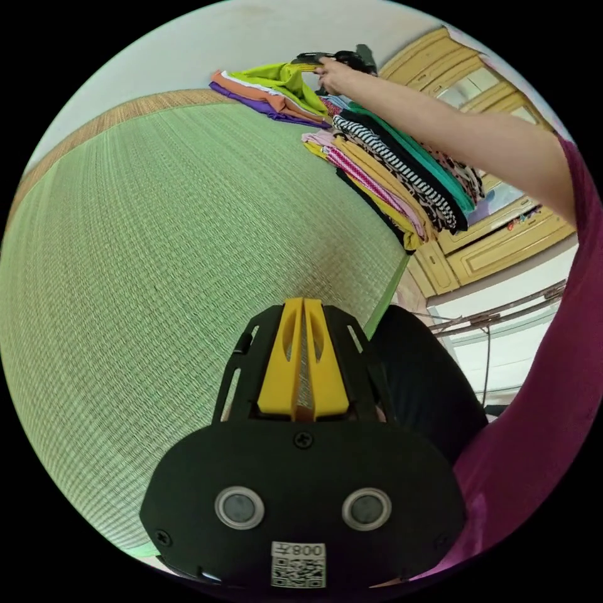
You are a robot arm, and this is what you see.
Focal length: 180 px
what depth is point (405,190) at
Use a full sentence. Point (405,190) appears at a camera distance of 39 centimetres.
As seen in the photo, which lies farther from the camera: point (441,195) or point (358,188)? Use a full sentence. Between point (358,188) and point (441,195), the one that lies farther from the camera is point (358,188).
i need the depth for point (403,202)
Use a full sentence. The range from the camera to point (403,202) is 41 centimetres.
